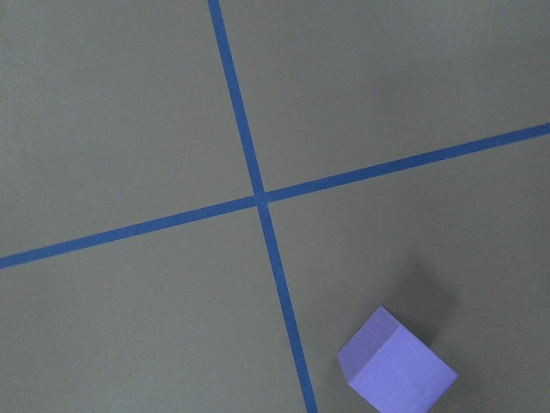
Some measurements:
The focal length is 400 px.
From where this photo was taken, how far away is the surface at 216,192? Answer: 37.4 cm from the camera.
Along the viewing direction, how far away is the surface at 27,93? Answer: Its depth is about 37.4 cm.
need distance the surface at 216,192 to the surface at 79,176 Answer: Roughly 12.9 cm.
Estimate how far from the lens the surface at 39,203 is. Answer: I'd estimate 37.5 cm.
How far do you reckon the surface at 27,93 is from the surface at 23,136? Answer: Best guess: 4.1 cm.
